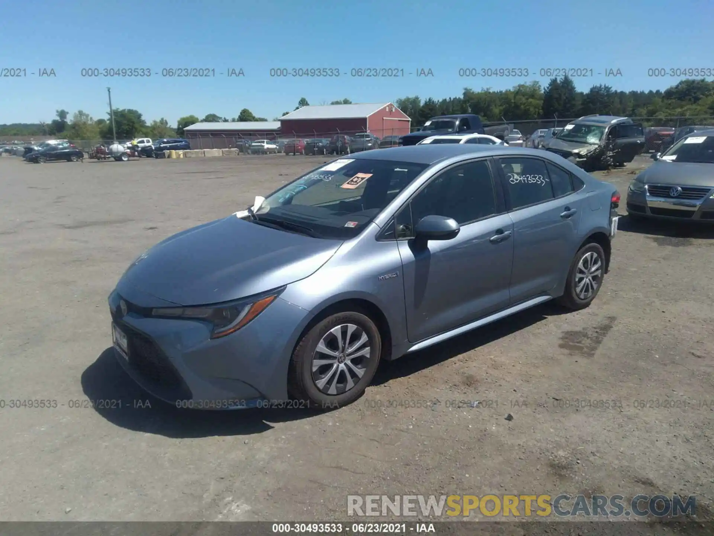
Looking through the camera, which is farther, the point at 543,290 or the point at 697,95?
the point at 697,95

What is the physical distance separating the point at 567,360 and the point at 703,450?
135cm

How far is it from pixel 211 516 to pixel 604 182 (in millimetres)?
5111

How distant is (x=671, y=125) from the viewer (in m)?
33.8

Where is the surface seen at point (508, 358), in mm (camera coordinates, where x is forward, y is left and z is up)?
(4660, -1265, -758)

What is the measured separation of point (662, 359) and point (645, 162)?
2259 centimetres

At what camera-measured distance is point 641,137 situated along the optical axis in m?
20.6

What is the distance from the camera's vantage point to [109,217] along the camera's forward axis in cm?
1171

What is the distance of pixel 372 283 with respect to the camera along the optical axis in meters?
3.80

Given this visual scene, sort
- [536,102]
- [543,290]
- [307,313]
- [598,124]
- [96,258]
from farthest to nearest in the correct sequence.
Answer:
1. [536,102]
2. [598,124]
3. [96,258]
4. [543,290]
5. [307,313]

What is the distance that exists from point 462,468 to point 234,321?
1.60 m

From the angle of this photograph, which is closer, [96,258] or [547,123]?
[96,258]

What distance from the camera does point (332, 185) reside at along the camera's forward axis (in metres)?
4.79

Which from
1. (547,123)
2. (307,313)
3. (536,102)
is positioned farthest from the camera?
(536,102)

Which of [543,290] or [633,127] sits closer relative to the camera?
[543,290]

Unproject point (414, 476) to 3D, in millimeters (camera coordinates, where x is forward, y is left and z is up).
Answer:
(3125, -325, -1170)

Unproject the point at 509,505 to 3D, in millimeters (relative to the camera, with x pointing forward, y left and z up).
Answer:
(2930, -803, -1249)

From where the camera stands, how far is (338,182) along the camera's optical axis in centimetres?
480

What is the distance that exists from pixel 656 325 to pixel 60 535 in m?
5.15

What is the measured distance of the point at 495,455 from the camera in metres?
3.34

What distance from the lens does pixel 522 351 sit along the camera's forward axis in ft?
15.7

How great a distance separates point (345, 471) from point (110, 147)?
149 ft

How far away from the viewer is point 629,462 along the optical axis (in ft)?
10.7
